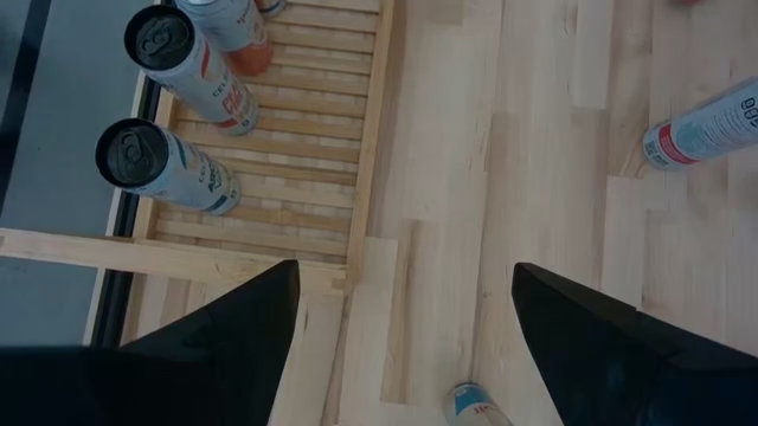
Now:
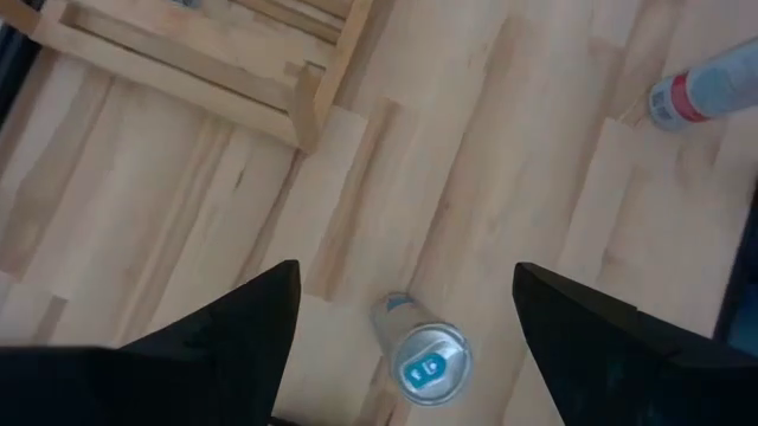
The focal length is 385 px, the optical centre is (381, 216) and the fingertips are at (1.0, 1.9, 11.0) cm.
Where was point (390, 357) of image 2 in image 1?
out of view
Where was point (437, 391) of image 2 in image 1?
out of view
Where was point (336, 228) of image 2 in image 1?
[395, 345]
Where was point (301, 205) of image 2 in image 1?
[360, 332]
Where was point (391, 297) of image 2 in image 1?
[457, 391]
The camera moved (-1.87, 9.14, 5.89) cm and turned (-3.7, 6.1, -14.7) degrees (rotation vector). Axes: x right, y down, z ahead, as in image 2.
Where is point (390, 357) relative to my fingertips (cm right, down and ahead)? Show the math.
In image 1: out of view, so can't triangulate
Estimated depth ≈ 23.8 cm
Right of the camera = (x - centre x) × depth / focal length = (390 - 381) × 23.8 / 385 = 0.6 cm
Down from the camera = (y - centre y) × depth / focal length = (357 - 216) × 23.8 / 385 = 8.7 cm
From the fingertips = (right, down, depth) - fingertips = (0.6, 8.7, 23.8) - (1.0, 1.9, 11.0) = (-0.4, 6.8, 12.8) cm
Is that point where the fingertips would close? no
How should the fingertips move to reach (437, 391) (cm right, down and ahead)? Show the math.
In image 1: out of view, so can't triangulate
Estimated depth ≈ 22.7 cm
Right of the camera = (x - centre x) × depth / focal length = (437 - 381) × 22.7 / 385 = 3.3 cm
Down from the camera = (y - centre y) × depth / focal length = (391 - 216) × 22.7 / 385 = 10.3 cm
From the fingertips = (right, down, depth) - fingertips = (3.3, 10.3, 22.7) - (1.0, 1.9, 11.0) = (2.3, 8.4, 11.7) cm
Is that point where the fingertips would close? no
